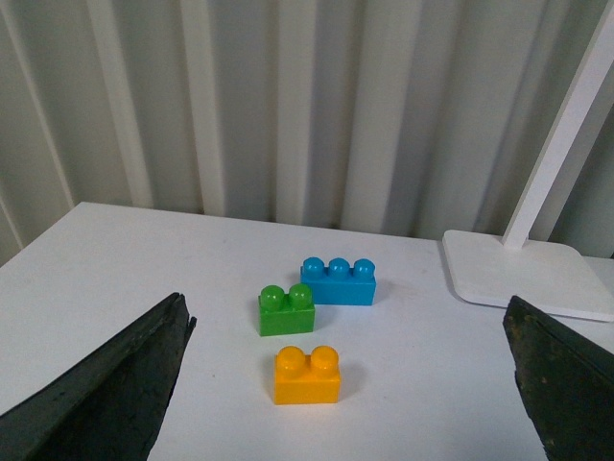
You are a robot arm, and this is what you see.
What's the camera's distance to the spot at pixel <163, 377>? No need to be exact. 9 cm
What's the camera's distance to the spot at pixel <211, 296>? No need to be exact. 51 cm
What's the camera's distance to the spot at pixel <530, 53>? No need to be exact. 53 cm
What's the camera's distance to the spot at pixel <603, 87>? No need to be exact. 53 cm
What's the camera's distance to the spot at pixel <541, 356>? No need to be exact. 8 cm
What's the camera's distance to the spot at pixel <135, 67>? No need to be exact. 61 cm
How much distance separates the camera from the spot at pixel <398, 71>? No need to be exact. 55 cm
